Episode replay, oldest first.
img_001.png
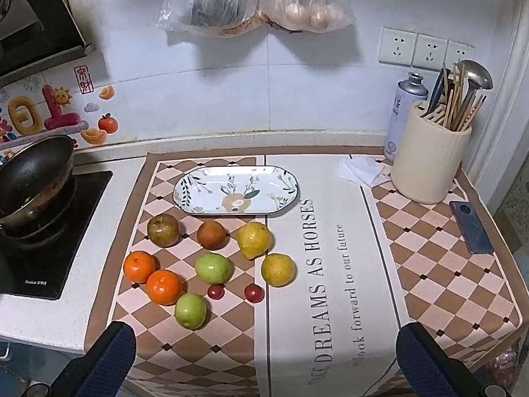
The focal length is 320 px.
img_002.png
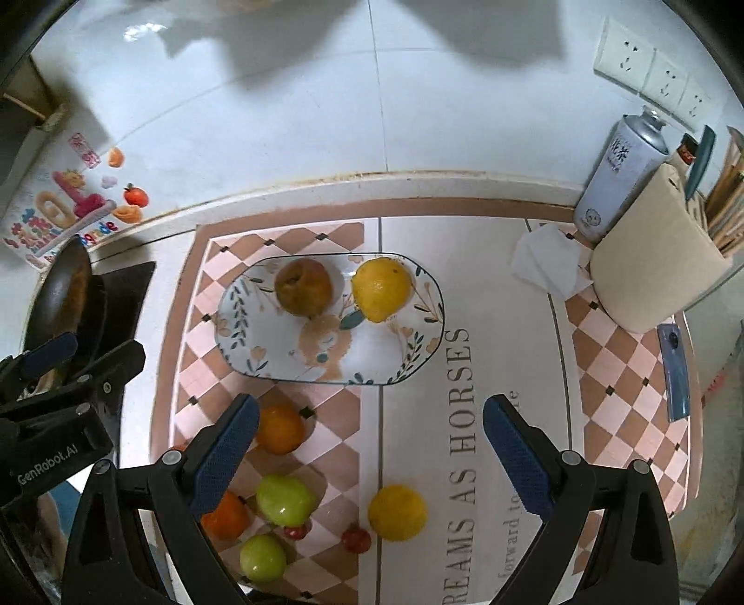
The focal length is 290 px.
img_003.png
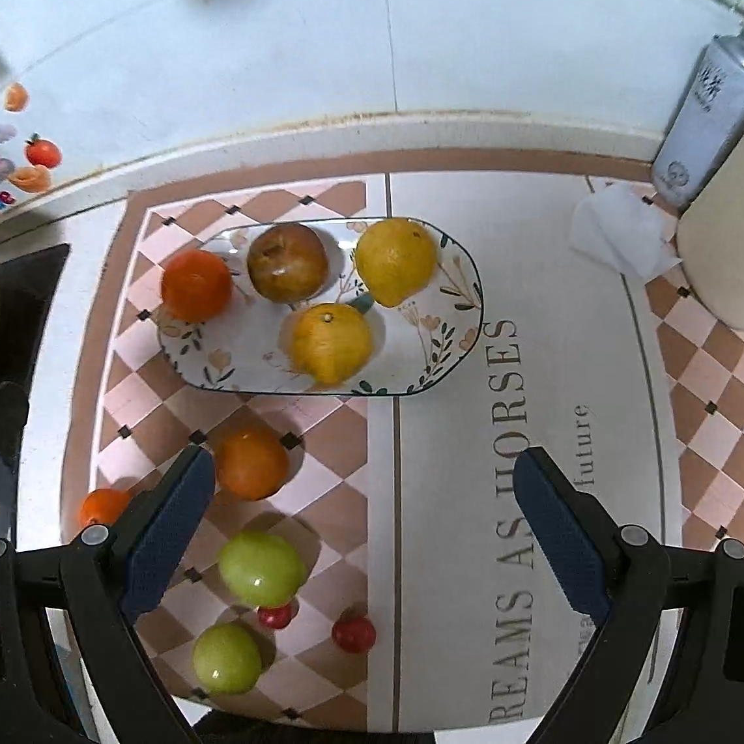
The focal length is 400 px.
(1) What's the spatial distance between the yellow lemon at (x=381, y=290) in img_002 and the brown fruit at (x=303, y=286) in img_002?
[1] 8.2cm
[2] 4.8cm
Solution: 1
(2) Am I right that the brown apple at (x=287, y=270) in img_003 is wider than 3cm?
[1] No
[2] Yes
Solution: 2
